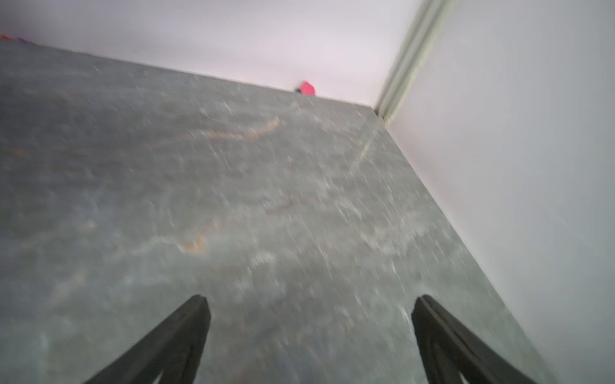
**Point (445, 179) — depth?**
0.376 m

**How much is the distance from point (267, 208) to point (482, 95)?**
0.349 m

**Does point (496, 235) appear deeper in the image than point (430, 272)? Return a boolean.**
True

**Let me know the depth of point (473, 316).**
0.206 m

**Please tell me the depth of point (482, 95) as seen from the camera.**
0.321 m

